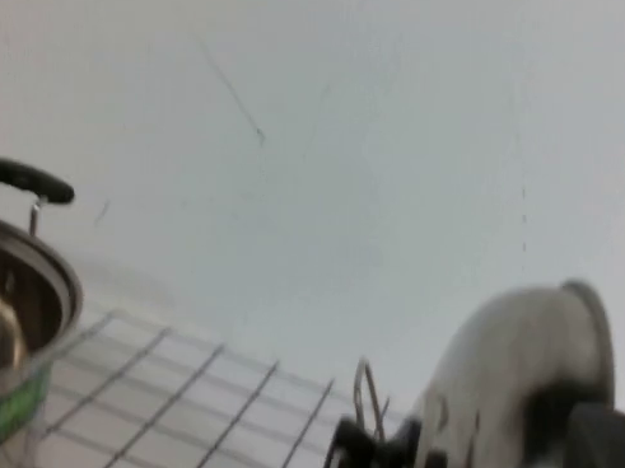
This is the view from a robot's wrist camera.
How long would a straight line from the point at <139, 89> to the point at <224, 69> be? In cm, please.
7.0
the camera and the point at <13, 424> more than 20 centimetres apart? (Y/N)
Y
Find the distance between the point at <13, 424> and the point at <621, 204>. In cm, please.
38.5
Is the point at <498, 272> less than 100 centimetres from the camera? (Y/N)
Y
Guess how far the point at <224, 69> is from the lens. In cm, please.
55.1
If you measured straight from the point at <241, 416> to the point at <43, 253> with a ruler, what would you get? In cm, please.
21.0
